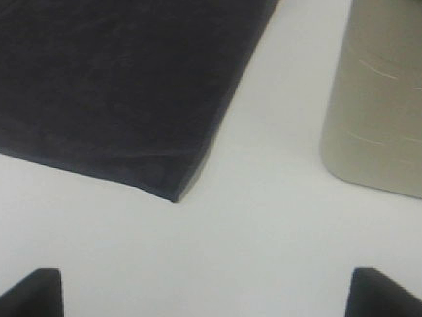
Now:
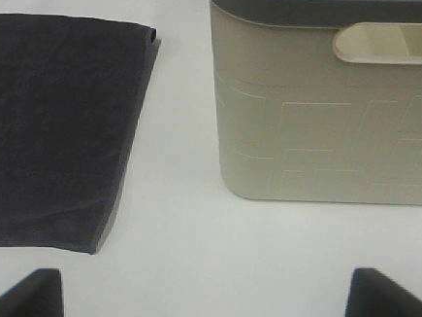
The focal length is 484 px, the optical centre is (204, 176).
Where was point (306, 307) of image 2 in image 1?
hidden
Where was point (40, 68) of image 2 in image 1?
[155, 4]
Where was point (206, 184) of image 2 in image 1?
[302, 156]
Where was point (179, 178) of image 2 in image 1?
[275, 144]
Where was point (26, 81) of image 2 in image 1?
[140, 15]
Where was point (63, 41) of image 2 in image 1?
out of view
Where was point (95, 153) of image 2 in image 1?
[195, 101]
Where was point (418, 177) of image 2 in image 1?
out of view
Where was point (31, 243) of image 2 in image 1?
[119, 180]
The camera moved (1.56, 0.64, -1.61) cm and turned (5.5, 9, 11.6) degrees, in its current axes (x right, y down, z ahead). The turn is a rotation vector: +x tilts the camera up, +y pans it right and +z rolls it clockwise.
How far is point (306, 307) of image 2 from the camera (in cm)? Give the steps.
Match in image 1: hidden, so can't triangulate
Depth by eye ≈ 37.2 cm
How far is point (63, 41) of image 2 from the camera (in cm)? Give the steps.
Match in image 1: out of view, so can't triangulate
Depth by eye ≈ 58.5 cm
